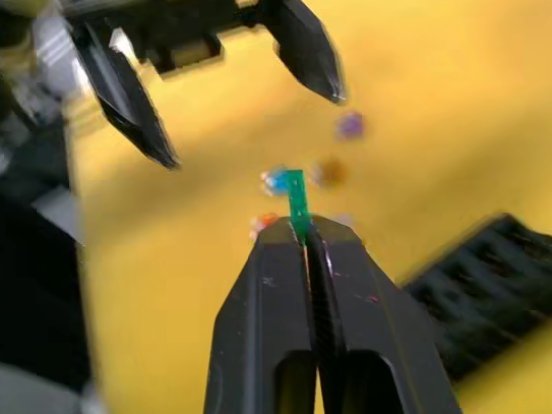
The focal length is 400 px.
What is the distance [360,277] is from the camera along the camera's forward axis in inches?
2.74

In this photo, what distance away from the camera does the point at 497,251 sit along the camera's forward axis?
0.18 meters

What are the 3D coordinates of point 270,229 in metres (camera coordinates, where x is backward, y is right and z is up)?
(-0.086, -0.001, -0.005)

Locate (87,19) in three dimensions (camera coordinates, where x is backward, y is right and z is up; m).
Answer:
(-0.149, -0.074, 0.073)

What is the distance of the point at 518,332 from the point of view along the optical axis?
165 millimetres

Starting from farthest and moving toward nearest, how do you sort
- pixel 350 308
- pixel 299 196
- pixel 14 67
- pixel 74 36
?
pixel 14 67 → pixel 74 36 → pixel 299 196 → pixel 350 308

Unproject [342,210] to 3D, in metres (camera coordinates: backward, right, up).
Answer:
(-0.254, 0.041, -0.001)

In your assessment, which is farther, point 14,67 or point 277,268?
point 14,67

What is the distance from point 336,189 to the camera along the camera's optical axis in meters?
0.27

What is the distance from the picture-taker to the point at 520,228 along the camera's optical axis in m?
0.18

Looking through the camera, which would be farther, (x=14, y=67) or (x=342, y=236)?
(x=14, y=67)

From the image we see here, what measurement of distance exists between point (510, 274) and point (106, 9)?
0.653 feet

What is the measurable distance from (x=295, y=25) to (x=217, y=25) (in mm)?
37

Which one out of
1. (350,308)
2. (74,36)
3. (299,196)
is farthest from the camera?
(74,36)

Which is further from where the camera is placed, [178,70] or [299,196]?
[178,70]

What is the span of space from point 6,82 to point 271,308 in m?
0.29

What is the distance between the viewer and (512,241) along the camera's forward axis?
17.8 cm

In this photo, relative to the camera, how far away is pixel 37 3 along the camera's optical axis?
0.23 metres

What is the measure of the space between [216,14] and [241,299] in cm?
15.4

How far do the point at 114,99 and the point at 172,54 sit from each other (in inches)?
2.06

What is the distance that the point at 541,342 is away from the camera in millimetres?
170

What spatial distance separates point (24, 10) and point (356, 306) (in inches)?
10.80

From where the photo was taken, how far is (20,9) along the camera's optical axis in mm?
232
